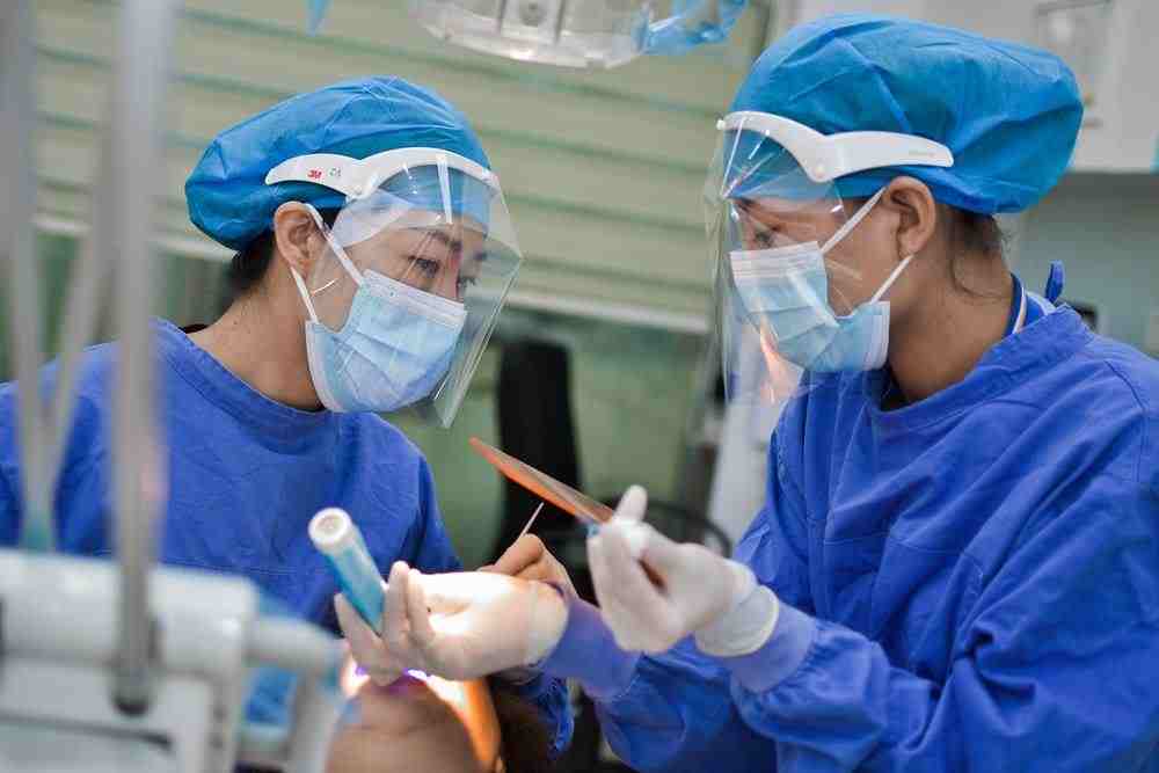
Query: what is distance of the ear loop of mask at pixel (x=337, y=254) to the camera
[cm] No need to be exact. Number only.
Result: 171
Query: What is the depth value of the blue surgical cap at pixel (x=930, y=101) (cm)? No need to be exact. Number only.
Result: 158
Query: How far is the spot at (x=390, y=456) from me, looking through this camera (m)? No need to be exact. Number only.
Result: 1.85
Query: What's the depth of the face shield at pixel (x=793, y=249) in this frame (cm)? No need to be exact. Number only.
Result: 162
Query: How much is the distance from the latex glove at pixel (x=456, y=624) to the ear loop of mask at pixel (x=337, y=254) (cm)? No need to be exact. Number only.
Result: 41
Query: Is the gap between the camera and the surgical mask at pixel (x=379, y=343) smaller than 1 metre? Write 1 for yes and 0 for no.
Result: 0
